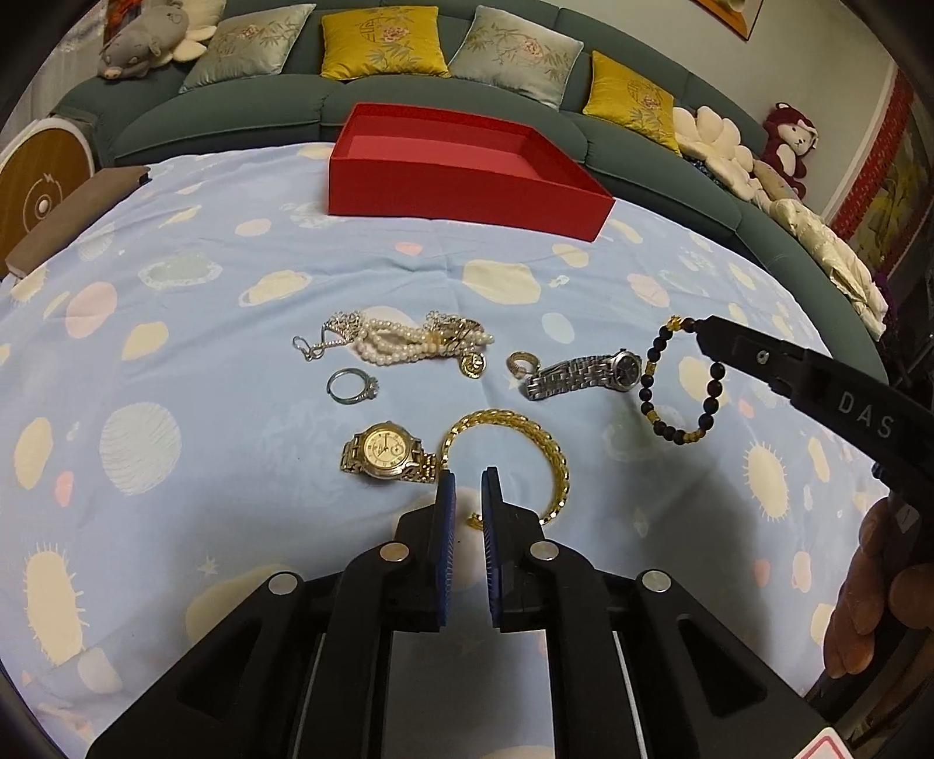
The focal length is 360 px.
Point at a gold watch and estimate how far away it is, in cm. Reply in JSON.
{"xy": [384, 452], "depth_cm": 13.3}
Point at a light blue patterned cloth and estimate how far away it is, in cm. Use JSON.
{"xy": [170, 438], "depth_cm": 12.1}
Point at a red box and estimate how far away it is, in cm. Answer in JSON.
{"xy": [526, 191], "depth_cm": 25.4}
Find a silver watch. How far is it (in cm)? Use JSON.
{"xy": [617, 370], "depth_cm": 19.9}
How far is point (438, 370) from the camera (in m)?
0.179
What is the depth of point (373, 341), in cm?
18.0
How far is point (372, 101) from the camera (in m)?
0.650
